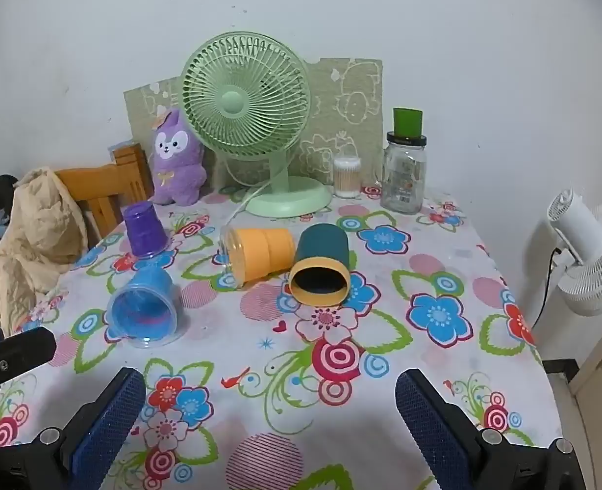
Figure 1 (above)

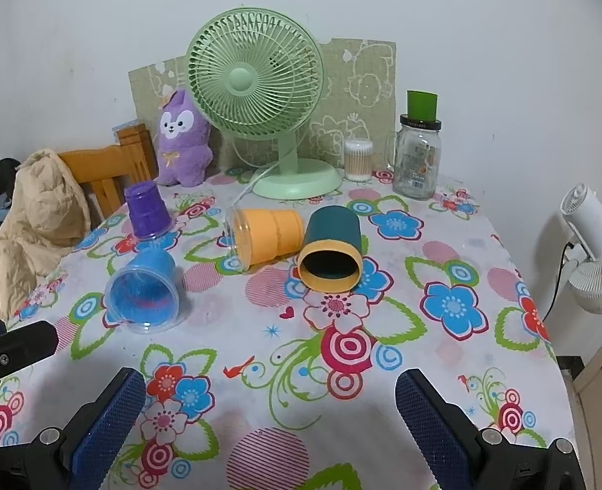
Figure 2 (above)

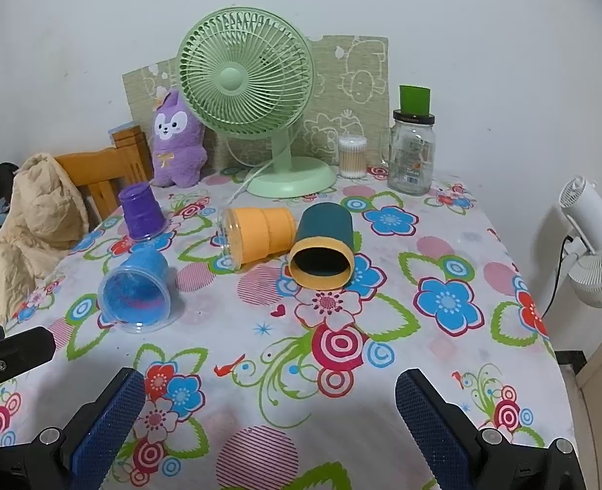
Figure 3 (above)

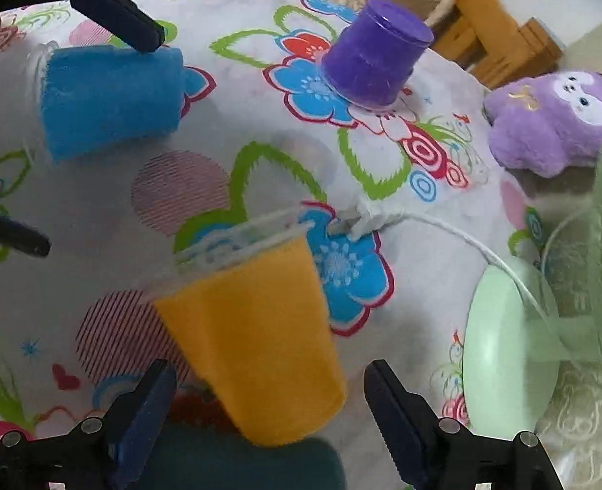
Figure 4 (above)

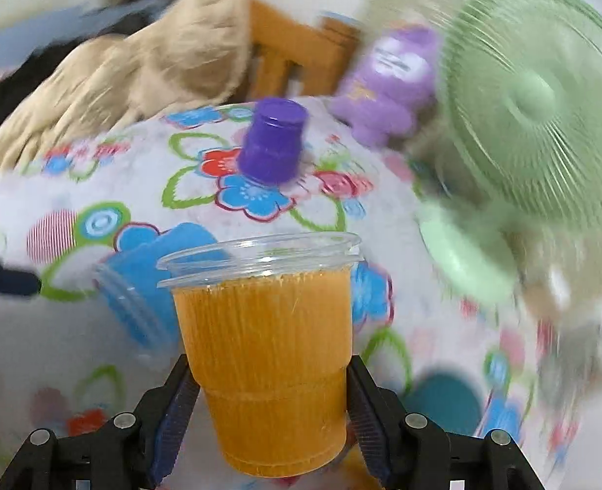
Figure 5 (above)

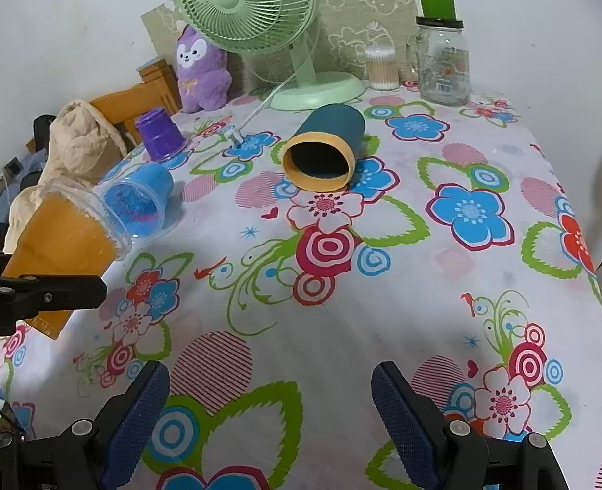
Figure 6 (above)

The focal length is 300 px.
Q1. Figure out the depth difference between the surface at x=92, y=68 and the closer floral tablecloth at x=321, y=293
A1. 16.8 in.

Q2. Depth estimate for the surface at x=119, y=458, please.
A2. 2.2 in.

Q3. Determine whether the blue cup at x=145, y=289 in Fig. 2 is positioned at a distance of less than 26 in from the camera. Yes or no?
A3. Yes.

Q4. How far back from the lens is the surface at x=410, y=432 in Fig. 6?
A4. 3.0 in.

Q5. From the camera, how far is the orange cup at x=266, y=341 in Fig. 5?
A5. 3.2 in.

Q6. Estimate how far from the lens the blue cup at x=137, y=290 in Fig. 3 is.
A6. 12.4 in.

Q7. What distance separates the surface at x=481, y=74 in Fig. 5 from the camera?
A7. 7.4 in.

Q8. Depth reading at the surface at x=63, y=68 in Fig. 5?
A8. 13.4 in.

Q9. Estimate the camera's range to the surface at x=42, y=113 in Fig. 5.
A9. 12.9 in.

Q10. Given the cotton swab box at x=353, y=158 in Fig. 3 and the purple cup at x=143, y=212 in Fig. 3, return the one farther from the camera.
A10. The cotton swab box.

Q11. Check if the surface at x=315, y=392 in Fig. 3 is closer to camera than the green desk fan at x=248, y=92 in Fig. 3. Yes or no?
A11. Yes.

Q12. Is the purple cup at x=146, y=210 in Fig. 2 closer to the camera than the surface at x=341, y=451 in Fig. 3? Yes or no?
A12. No.

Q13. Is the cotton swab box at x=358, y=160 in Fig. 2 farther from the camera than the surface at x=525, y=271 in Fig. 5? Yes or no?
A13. Yes.

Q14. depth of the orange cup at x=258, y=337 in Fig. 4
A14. 3.6 in.

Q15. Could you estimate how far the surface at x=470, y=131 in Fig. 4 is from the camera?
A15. 10.9 in.

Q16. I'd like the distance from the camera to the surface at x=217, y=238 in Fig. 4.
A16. 6.2 in.

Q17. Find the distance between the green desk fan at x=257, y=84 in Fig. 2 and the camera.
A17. 14.8 in.

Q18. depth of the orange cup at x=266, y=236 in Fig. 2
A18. 13.0 in.

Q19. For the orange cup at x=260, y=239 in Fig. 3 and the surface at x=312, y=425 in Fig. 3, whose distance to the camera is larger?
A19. The orange cup at x=260, y=239 in Fig. 3.

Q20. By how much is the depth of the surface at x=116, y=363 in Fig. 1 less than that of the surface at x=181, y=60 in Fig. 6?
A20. 10.2 in.

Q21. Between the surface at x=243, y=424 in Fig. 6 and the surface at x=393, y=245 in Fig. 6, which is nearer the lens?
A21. The surface at x=243, y=424 in Fig. 6.

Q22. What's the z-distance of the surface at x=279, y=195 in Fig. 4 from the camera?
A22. 7.0 in.

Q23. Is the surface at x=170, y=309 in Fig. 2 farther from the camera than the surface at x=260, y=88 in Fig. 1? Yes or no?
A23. No.

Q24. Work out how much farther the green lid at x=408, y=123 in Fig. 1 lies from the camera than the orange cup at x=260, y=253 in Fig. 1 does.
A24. 4.6 in.

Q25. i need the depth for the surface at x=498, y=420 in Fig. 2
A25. 7.1 in.

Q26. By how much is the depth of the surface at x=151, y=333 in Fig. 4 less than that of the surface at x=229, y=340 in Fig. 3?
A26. 5.2 in.

